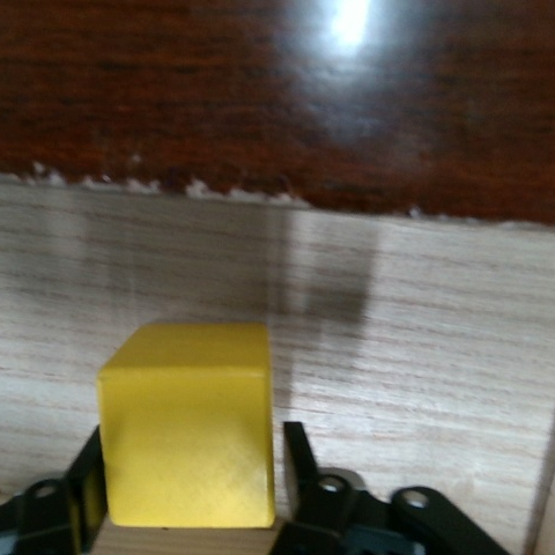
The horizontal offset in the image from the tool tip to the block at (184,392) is 0.002 meters to the left.
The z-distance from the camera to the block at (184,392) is 0.126 meters.
